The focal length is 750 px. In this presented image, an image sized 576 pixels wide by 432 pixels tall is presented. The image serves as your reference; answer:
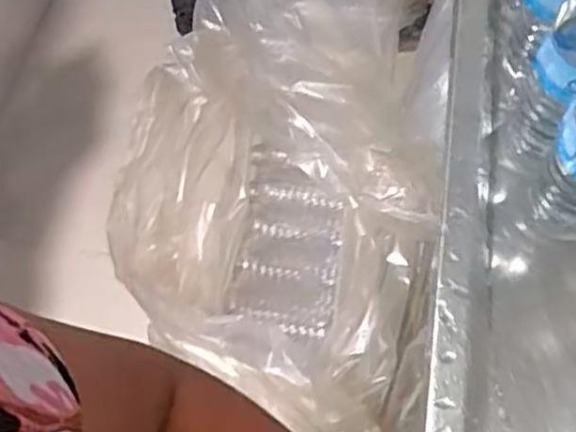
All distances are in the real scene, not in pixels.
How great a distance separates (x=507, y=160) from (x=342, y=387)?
0.33 meters

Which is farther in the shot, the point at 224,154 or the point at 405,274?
the point at 224,154

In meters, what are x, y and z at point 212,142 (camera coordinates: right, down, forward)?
(-0.097, -0.095, 0.962)

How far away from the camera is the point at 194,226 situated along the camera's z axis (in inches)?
37.04

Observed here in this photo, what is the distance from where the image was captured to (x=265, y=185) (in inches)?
41.43

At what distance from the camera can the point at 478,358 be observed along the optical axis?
1.599ft

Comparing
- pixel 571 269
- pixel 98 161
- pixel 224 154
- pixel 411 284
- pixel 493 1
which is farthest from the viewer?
pixel 98 161

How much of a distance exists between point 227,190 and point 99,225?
0.99 m

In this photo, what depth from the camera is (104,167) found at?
177.6 centimetres

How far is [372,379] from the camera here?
79.3 centimetres

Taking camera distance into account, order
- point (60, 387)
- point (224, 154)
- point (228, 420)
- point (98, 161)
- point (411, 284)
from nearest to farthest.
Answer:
1. point (60, 387)
2. point (228, 420)
3. point (411, 284)
4. point (224, 154)
5. point (98, 161)

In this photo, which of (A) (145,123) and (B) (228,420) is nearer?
(B) (228,420)

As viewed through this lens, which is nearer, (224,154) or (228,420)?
(228,420)

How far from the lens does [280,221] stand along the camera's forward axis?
3.480 feet

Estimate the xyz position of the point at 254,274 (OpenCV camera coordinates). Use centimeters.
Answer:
(-4.6, 7.9, 104.6)

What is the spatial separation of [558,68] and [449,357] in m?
0.20

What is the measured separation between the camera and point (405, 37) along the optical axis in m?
1.62

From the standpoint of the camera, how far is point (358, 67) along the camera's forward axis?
959 mm

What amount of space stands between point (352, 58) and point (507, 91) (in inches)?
15.64

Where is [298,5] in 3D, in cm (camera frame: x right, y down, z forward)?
(1.4, -28.1, 97.6)

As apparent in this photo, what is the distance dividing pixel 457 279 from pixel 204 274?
0.48m

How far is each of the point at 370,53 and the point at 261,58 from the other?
166 mm

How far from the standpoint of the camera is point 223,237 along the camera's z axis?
95.0 centimetres
